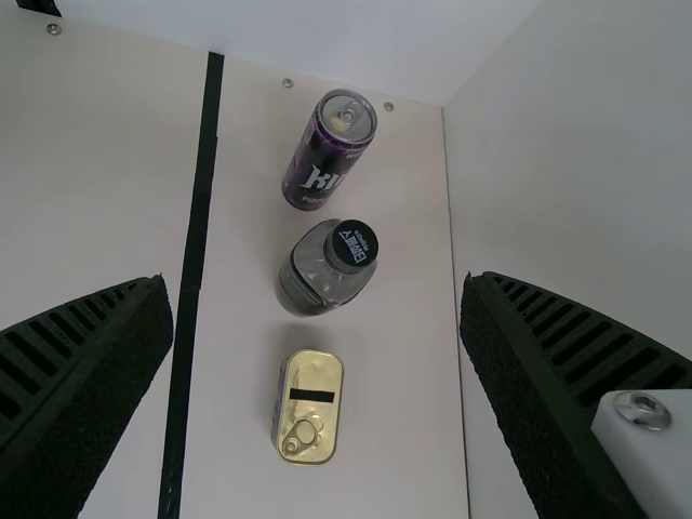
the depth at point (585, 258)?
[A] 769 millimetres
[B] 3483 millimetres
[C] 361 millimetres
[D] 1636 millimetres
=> C
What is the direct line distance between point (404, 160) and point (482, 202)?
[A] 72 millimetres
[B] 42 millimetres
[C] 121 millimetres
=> C
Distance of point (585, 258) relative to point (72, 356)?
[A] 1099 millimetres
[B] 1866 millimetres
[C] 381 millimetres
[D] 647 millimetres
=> C
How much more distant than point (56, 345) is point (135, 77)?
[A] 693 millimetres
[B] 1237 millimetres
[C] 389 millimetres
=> C
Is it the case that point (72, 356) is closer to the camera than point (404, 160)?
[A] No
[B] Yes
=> B
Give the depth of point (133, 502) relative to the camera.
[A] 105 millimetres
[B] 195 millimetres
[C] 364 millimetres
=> C
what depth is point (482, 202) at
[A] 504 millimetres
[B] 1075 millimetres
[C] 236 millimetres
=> A
